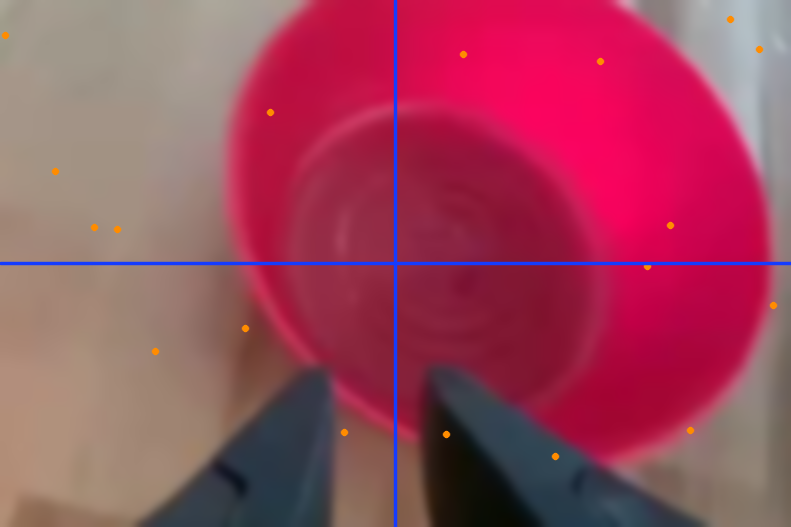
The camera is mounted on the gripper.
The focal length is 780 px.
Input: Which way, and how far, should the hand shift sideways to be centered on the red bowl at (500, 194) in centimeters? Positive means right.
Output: 3.9
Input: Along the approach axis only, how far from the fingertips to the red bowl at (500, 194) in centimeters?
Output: 10.9
